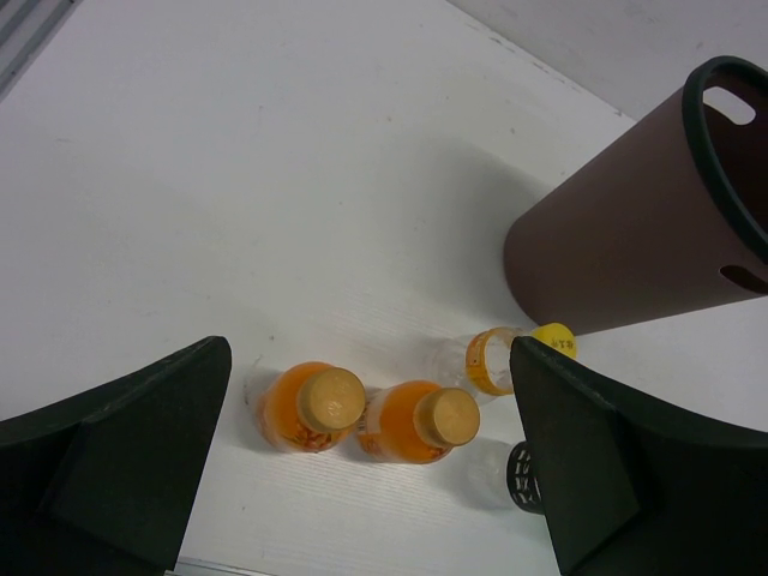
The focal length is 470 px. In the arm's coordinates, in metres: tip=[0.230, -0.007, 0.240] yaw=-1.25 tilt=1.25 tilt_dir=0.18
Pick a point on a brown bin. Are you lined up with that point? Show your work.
Brown bin: pixel (652, 233)
Where the gripper would land if lowered straight down: (267, 406)
Error right in the image ≈ 0.258 m
Error up in the image ≈ 0.125 m
Image right, in the arm's axes = (cos(yaw), sin(yaw)) = (cos(-1.25), sin(-1.25)) = (0.315, -0.949)
Image up, in the arm's axes = (-sin(yaw), cos(yaw)) = (0.949, 0.315)
Move = error right * image right + error up * image up = 0.258 * (0.315, -0.949) + 0.125 * (0.949, 0.315) = (0.200, -0.205) m
Target = tip + move = (0.230, -0.007) + (0.200, -0.205) = (0.430, -0.212) m
Length of the move = sqrt(0.200^2 + (-0.205)^2) = 0.286 m
Lined up (within 0.02 m)? 0.286 >= 0.02, so no
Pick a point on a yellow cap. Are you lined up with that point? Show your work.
Yellow cap: pixel (331, 396)
Where the gripper would land if lowered straight down: (267, 406)
Error right in the image ≈ 0.029 m
Error up in the image ≈ 0.001 m
Image right, in the arm's axes = (cos(yaw), sin(yaw)) = (cos(-1.25), sin(-1.25)) = (0.315, -0.949)
Image up, in the arm's axes = (-sin(yaw), cos(yaw)) = (0.949, 0.315)
Move = error right * image right + error up * image up = 0.029 * (0.315, -0.949) + 0.001 * (0.949, 0.315) = (0.010, -0.027) m
Target = tip + move = (0.230, -0.007) + (0.010, -0.027) = (0.240, -0.034) m
Length of the move = sqrt(0.010^2 + (-0.027)^2) = 0.029 m
Lined up (within 0.02 m)? 0.029 >= 0.02, so no
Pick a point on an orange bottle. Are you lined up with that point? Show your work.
Orange bottle: pixel (414, 420)
Where the gripper would land if lowered straight down: (267, 406)
Error right in the image ≈ 0.094 m
Error up in the image ≈ -0.009 m
Image right, in the arm's axes = (cos(yaw), sin(yaw)) = (cos(-1.25), sin(-1.25)) = (0.315, -0.949)
Image up, in the arm's axes = (-sin(yaw), cos(yaw)) = (0.949, 0.315)
Move = error right * image right + error up * image up = 0.094 * (0.315, -0.949) + (-0.009) * (0.949, 0.315) = (0.021, -0.092) m
Target = tip + move = (0.230, -0.007) + (0.021, -0.092) = (0.251, -0.099) m
Length of the move = sqrt(0.021^2 + (-0.092)^2) = 0.094 m
Lined up (within 0.02 m)? 0.094 >= 0.02, so no
